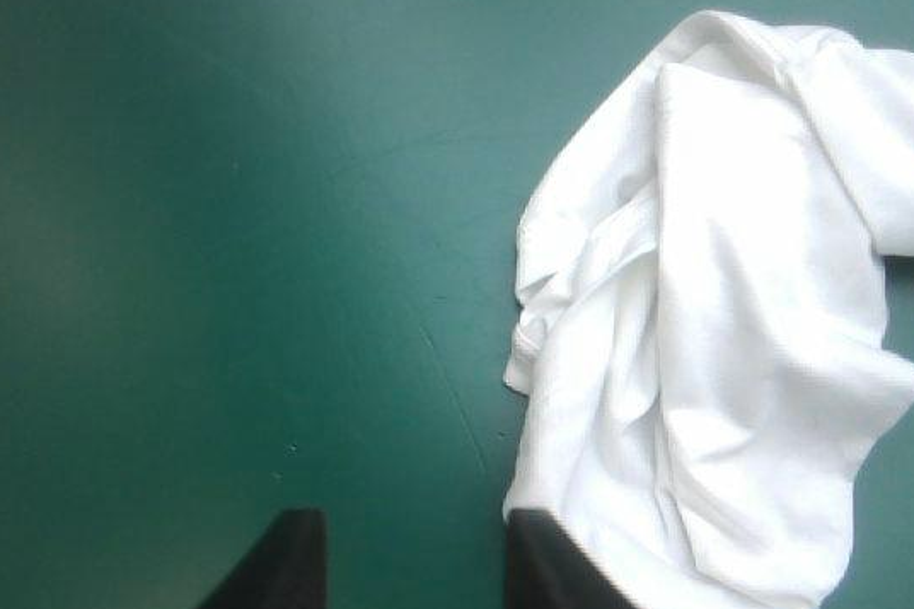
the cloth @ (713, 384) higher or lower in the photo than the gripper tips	higher
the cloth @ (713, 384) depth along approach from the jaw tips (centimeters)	18.2
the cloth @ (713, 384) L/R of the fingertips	right
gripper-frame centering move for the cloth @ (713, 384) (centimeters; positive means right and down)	(11.0, 5.0)
